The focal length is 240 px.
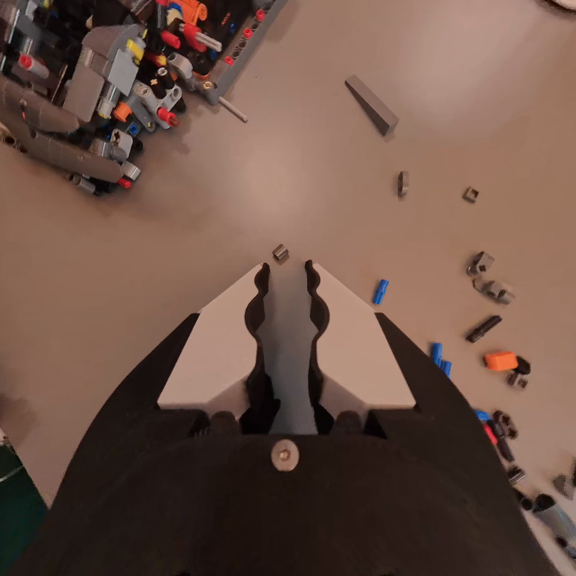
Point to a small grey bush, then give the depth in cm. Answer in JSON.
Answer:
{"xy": [280, 252], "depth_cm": 15.3}

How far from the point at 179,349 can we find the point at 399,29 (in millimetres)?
251

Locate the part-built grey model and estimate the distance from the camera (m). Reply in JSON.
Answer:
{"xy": [103, 93], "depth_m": 0.129}

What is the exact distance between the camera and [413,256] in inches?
6.14

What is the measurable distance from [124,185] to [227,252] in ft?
0.261

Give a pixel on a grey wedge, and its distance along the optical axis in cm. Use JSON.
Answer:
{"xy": [370, 104], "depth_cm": 16.0}

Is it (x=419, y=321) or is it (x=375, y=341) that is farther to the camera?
(x=419, y=321)

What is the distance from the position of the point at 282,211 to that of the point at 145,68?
12.1 centimetres

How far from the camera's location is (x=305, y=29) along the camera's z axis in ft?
0.567

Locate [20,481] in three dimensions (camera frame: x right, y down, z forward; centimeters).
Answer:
(-16.5, 11.9, 14.9)

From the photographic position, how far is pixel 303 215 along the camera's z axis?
16.0 cm

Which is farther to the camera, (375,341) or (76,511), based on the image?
(375,341)

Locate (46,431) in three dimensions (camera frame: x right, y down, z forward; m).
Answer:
(-0.147, 0.088, 0.148)

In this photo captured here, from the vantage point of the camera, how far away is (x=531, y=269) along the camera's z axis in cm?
15.3

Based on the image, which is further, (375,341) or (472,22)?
(472,22)

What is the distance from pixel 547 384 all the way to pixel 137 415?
0.214 metres

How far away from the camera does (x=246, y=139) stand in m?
0.166

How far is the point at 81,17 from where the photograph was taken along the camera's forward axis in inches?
5.29

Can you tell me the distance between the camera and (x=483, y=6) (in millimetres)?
172

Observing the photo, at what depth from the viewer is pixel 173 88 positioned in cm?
15.0
